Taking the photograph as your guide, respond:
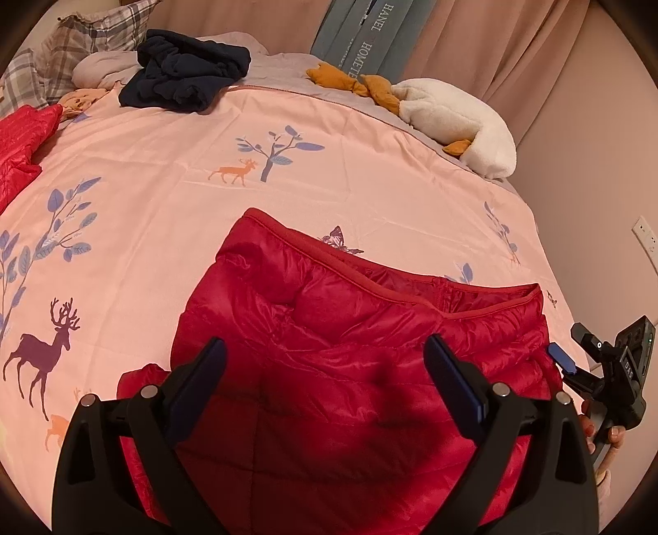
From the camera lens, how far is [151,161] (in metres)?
0.286

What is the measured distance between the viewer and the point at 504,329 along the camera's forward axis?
0.666ft

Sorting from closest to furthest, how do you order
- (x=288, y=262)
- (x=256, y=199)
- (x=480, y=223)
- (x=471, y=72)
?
1. (x=288, y=262)
2. (x=256, y=199)
3. (x=480, y=223)
4. (x=471, y=72)

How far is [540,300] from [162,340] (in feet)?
1.390

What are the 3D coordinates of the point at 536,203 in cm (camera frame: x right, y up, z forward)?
(113.5, 34.8, 98.2)

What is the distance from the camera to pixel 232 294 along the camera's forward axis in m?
0.143

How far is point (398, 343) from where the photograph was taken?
0.515ft

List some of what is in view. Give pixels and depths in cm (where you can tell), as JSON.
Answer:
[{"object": "wall", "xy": [596, 185]}, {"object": "pink bedspread", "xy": [165, 185], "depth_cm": 26.7}, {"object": "dark navy garment", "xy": [185, 78], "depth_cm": 35.4}, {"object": "white plush duck", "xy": [452, 119], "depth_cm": 59.3}, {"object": "plaid pillows", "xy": [82, 45]}]

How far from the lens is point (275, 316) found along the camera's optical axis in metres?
0.152

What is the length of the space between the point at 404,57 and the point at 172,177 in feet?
3.991

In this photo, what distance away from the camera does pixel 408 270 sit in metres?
0.324

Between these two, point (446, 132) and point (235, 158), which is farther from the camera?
point (446, 132)

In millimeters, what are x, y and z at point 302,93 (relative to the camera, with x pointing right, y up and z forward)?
(-53, 400, 481)

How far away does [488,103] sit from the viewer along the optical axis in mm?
945

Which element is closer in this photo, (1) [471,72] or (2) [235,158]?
(2) [235,158]

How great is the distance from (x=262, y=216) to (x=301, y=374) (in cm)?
10.2

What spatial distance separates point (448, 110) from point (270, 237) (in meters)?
0.737

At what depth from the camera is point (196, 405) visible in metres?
0.072
